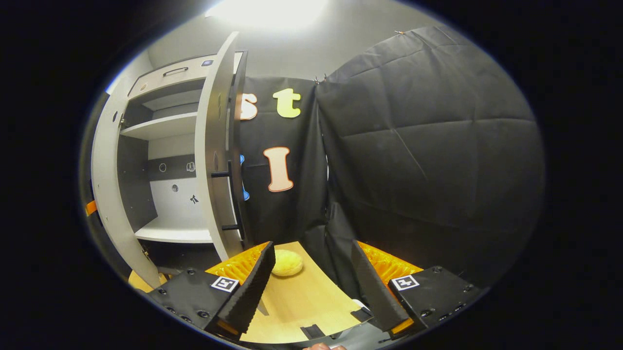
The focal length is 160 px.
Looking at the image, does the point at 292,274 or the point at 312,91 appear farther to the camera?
the point at 312,91

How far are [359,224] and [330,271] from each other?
58.4 cm

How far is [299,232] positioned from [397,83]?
3.844 feet

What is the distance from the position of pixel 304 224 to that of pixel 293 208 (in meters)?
0.162

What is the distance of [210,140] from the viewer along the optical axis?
0.182 m

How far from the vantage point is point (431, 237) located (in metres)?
0.409

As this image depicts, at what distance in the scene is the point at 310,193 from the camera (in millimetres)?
1059

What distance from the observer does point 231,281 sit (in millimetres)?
63

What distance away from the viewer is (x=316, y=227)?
1.076 meters

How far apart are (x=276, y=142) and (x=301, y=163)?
234 mm

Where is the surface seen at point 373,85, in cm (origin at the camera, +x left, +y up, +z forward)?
(-28.0, 48.8, 56.5)

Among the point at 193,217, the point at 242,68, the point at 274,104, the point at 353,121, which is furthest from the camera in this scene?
the point at 274,104

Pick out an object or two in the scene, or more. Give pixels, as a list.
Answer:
- shoe cabinet [166,146]
- desk [297,301]

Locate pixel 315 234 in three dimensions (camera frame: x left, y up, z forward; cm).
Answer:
(-2.2, -46.1, 107.1)

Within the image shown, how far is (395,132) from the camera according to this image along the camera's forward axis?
518mm

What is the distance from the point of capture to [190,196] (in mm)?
466

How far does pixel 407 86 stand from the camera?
414 millimetres

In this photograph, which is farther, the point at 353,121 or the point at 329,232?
the point at 329,232
